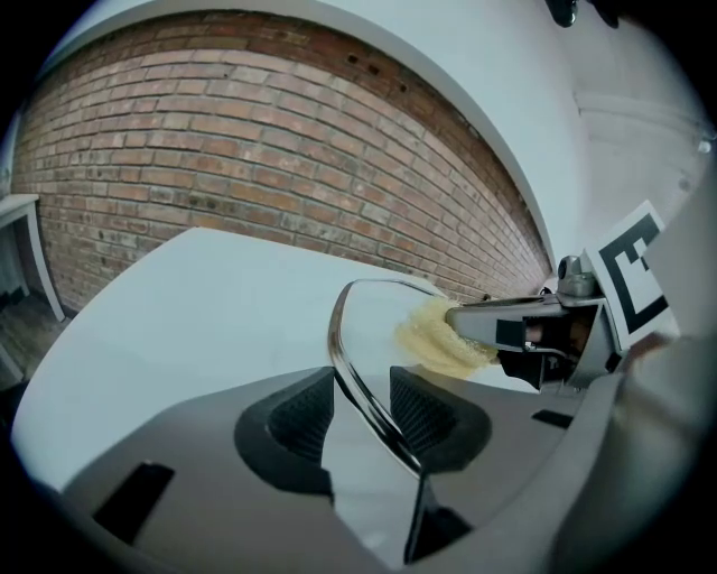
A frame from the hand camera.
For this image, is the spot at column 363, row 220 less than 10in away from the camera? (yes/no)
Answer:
no
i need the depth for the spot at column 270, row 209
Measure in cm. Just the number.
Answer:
45.9
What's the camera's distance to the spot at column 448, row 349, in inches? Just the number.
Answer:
6.0
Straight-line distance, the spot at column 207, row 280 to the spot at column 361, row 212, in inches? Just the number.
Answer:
19.3
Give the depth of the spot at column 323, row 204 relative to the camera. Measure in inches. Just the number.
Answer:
19.9
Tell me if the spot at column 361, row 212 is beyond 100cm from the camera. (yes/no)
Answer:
no
